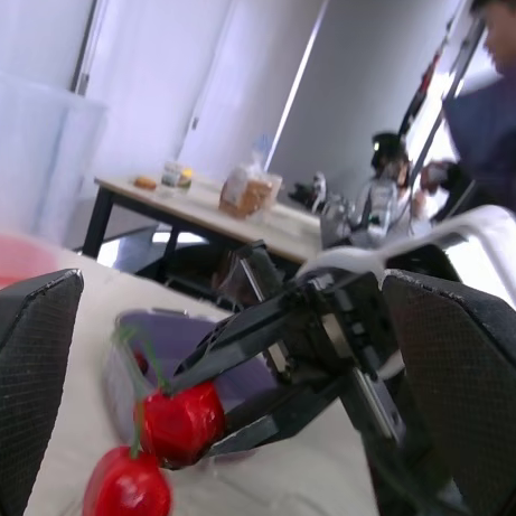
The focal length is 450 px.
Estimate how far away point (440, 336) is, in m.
0.079
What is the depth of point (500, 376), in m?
0.064
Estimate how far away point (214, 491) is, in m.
0.365
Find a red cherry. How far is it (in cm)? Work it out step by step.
Pixel: (183, 424)
Edges: (141, 435), (224, 418)
Size in pixels = √((224 - 141)² + (435 - 418)²) = 85 px
True size ≈ 2.4 cm
Distance = focal length · true size / size in pixels = 450 · 2.4 / 85 = 12.7 cm
